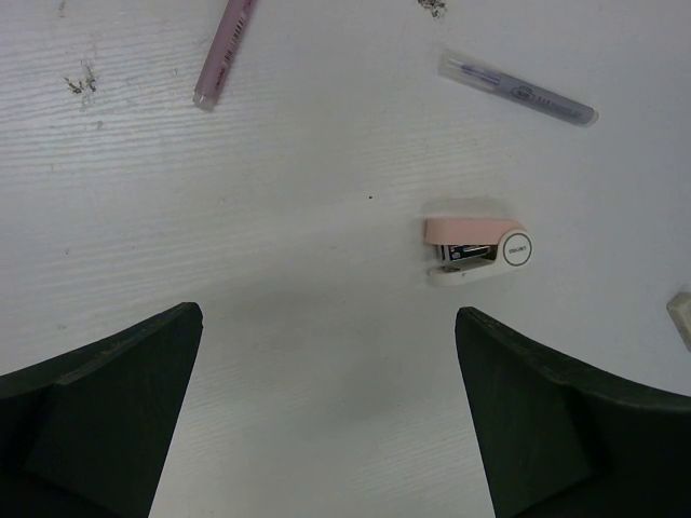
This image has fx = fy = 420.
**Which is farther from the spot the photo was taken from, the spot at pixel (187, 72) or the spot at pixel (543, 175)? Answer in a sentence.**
The spot at pixel (543, 175), it's more distant.

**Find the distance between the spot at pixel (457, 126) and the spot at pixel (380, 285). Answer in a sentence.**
It's about 11.2 centimeters.

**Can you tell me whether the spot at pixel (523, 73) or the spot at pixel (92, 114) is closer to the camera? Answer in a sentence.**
The spot at pixel (92, 114) is closest.

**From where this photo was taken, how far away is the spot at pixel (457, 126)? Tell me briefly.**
26.6 centimeters from the camera.

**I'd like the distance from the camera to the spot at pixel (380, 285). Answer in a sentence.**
The spot at pixel (380, 285) sits about 27.0 centimeters away.

